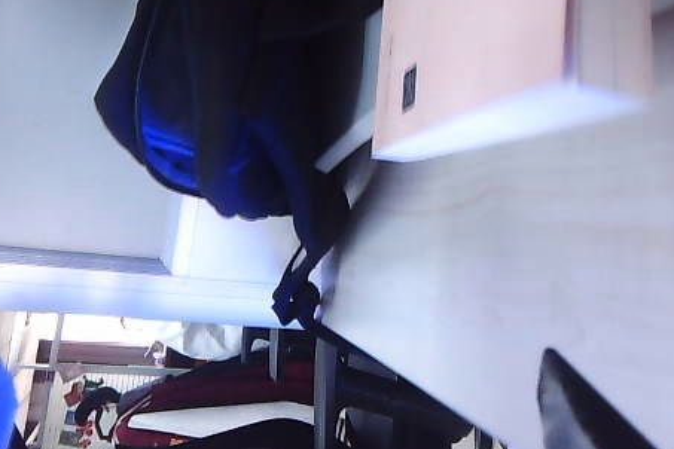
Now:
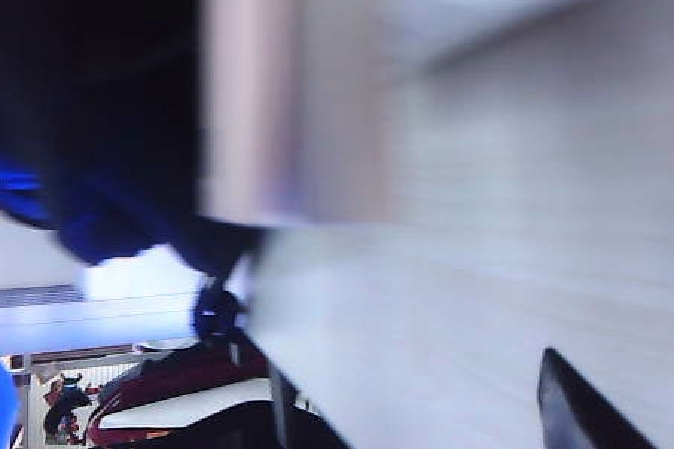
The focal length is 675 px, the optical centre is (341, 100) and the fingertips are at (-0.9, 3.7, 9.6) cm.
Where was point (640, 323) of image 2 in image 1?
out of view
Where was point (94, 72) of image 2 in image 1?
[267, 31]
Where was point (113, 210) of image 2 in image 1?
[266, 159]
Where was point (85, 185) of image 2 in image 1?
[250, 128]
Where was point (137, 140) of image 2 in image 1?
[290, 100]
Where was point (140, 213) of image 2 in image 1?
[284, 168]
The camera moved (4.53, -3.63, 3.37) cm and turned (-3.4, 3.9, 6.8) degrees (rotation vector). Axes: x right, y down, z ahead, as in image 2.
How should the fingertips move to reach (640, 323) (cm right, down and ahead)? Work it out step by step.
In image 1: out of view, so can't triangulate
Estimated depth ~ 14.1 cm
Right of the camera = (x - centre x) * depth / focal length = (640 - 341) * 14.1 / 675 = 6.2 cm
Down from the camera = (y - centre y) * depth / focal length = (323 - 100) * 14.1 / 675 = 4.7 cm
From the fingertips = (right, down, depth) - fingertips = (6.2, 4.7, 14.1) - (-0.9, 3.7, 9.6) = (7.1, 1.0, 4.5) cm
Between the fingers? no
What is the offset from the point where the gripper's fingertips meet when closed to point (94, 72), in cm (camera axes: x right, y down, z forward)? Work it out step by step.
In image 1: (267, 31)
Lens distortion: small
Corrected for the turn = (267, 31) rotated by (3.4, -3.9, -6.8) degrees = (209, 2)
Disparity in x = 209 - 94 = 115 px
Pixels from centre = 209 - 341 = -132 px
Depth = (focal length * move right - pixels from centre * move ahead) / disparity = (675 * 4.53 - (-132) * 3.37) / 115 = (3057.75 - (-444.84)) / 115 = 3502.59 / 115 = 30.5 cm
Right of the camera = (x - centre x) * depth / focal length = (94 - 341) * 30.5 / 675 = -11.2 cm
Down from the camera = (y - centre y) * depth / focal length = (72 - 100) * 30.5 / 675 = -1.3 cm
From the fingertips = (right, down, depth) - fingertips = (-11.2, -1.3, 30.5) - (-0.9, 3.7, 9.6) = (-10.3, -5.0, 20.9) cm
Between the fingers? no
